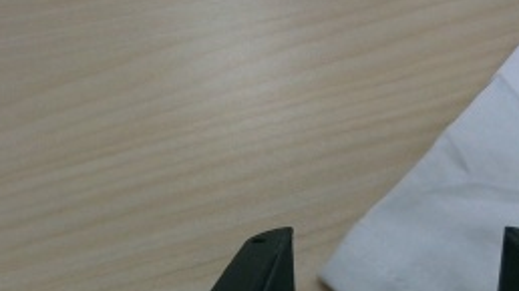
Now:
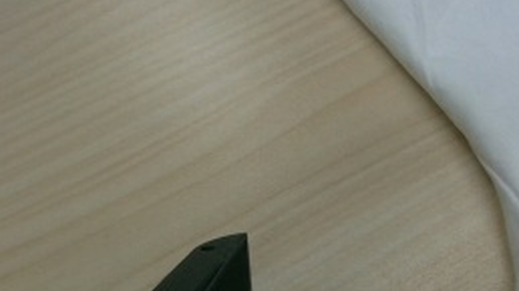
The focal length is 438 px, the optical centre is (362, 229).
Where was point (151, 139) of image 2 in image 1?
[336, 215]
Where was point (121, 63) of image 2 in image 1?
[297, 105]
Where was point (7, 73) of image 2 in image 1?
[160, 87]
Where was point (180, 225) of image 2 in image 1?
out of view
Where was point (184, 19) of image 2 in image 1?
[371, 67]
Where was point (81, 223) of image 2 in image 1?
out of view
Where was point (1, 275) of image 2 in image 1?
out of view
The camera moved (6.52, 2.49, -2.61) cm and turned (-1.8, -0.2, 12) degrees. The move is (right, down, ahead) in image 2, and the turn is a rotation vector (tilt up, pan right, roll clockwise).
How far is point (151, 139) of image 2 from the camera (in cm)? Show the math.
In image 1: (336, 215)
Lens distortion: small
Without the rotation = (336, 215) rotated by (1.8, 0.2, -12) degrees = (334, 207)
Shift in x = 334 - 151 = 183 px
Pixels from centre = 334 - 362 = -28 px
Depth = (focal length * move right - pixels from centre * move ahead) / shift = (438 * 6.52 - (-28) * (-2.61)) / 183 = (2855.76 - 73.08) / 183 = 2782.68 / 183 = 15.2 cm
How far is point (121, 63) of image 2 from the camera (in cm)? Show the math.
In image 1: (297, 105)
Lens distortion: small
Without the rotation = (297, 105) rotated by (1.8, 0.2, -12) degrees = (272, 106)
Shift in x = 272 - 121 = 151 px
Pixels from centre = 272 - 362 = -90 px
Depth = (focal length * move right - pixels from centre * move ahead) / shift = (438 * 6.52 - (-90) * (-2.61)) / 151 = (2855.76 - 234.9) / 151 = 2620.86 / 151 = 17.4 cm
